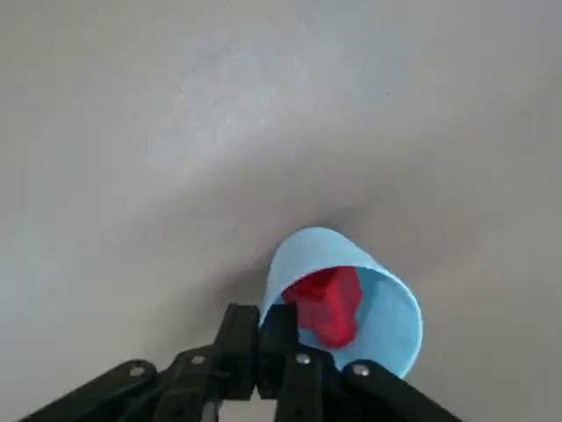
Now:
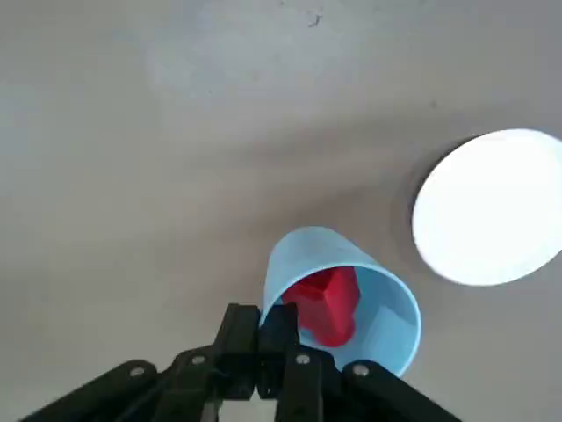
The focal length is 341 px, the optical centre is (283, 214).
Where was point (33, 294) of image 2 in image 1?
out of view
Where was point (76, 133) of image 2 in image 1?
[188, 236]
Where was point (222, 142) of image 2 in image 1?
[425, 168]
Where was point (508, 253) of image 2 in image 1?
out of view
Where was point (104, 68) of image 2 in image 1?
[215, 115]
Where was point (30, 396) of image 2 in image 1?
out of view
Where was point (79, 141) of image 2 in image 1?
[195, 248]
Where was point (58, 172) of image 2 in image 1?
[170, 312]
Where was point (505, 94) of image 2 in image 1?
out of view
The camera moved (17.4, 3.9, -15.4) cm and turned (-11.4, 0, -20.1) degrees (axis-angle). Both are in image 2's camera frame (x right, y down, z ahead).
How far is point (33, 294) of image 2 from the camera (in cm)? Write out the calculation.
In image 1: out of view, so can't triangulate
Estimated depth ≈ 45.4 cm
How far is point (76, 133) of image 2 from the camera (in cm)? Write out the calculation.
In image 1: (188, 236)
Lens distortion: small
With the camera's turn undone = (188, 236) rotated by (11.4, 0, 20.1) degrees = (197, 134)
Disparity in x = 197 − 76 = 121 px
Pixels from centre = 197 − 283 = -86 px
Depth = (focal length × move right − pixels from centre × move ahead) / disparity = (341 × 17.4 − (-86) × (-15.4)) / 121 = (5933.4 − 1324.4) / 121 = 4609 / 121 = 38.1 cm
